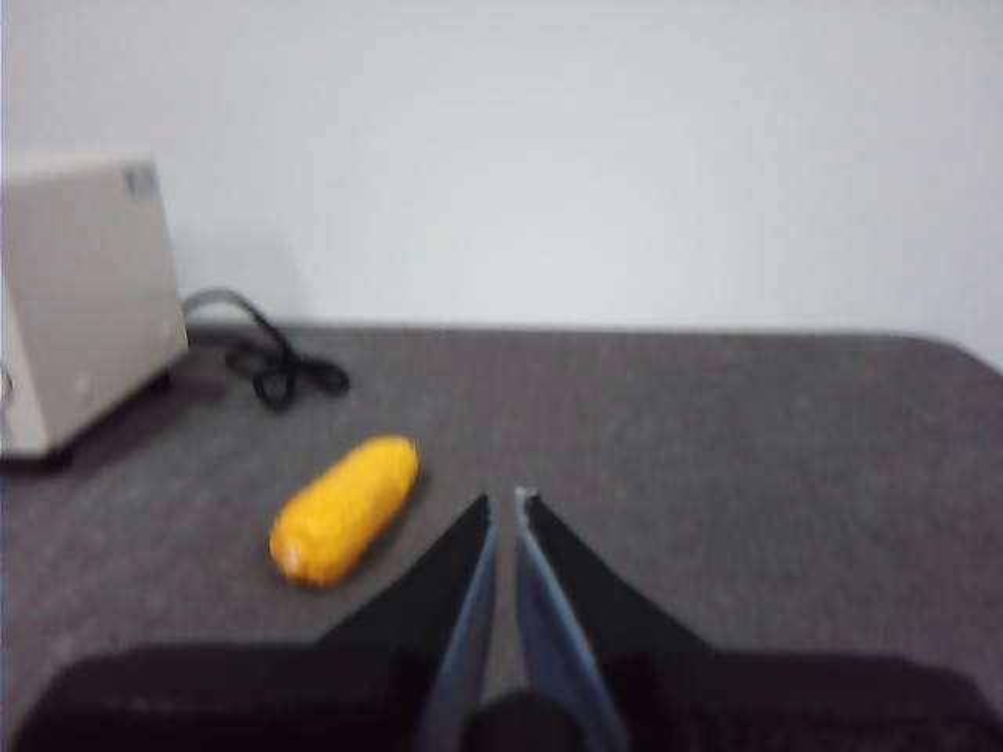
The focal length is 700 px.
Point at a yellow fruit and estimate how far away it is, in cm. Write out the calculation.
Location: (329, 524)
Edges: (315, 481), (378, 533)
Apparent size = sqrt((378 - 315)^2 + (533 - 481)^2) = 82 px
True size ≈ 4.6 cm
Distance from the camera = focal length * true size / apparent size = 700 * 4.6 / 82 = 39.3 cm
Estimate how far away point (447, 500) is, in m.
0.458
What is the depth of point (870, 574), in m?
0.389
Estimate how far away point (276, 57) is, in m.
0.712
